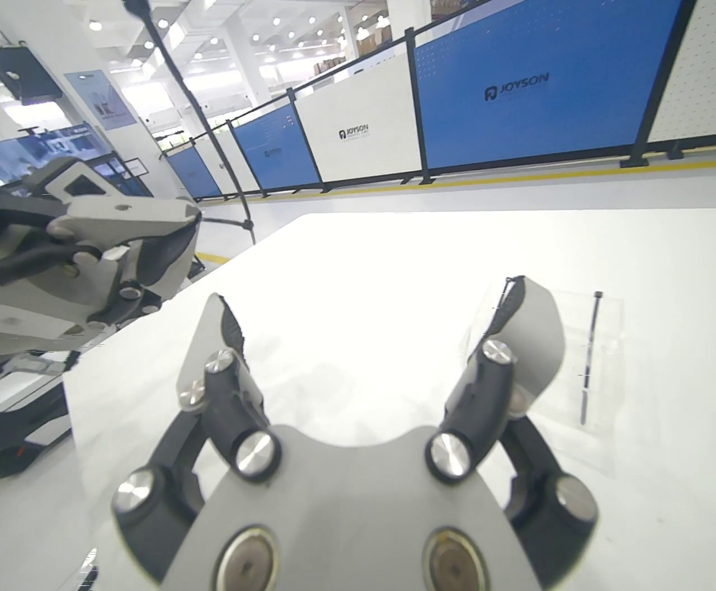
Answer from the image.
[request] What is the true 3D distance from pixel column 391, row 263 to pixel column 112, row 92? I need it in feet. Answer in JSON.
[reply] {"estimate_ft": 15.7}
[request] Can you see whether pixel column 112, row 92 or pixel column 187, row 408 is farther from the camera? Answer in JSON.
[reply] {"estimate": "pixel column 112, row 92"}
[request] Say which is more distant from the camera: pixel column 391, row 263 or pixel column 212, row 187. Answer in JSON.
[reply] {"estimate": "pixel column 212, row 187"}
